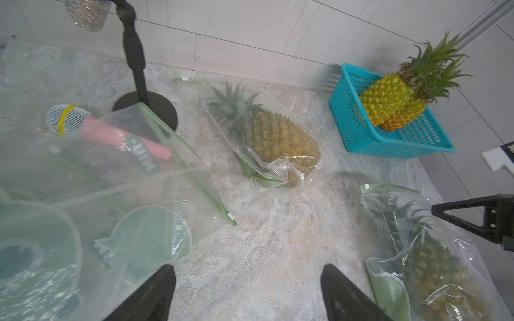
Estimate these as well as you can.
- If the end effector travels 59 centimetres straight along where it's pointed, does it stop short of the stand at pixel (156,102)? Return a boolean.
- False
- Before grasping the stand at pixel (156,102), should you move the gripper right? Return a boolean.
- False
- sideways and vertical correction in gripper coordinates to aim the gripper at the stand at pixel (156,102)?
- 18.5 centimetres to the left / 3.7 centimetres up
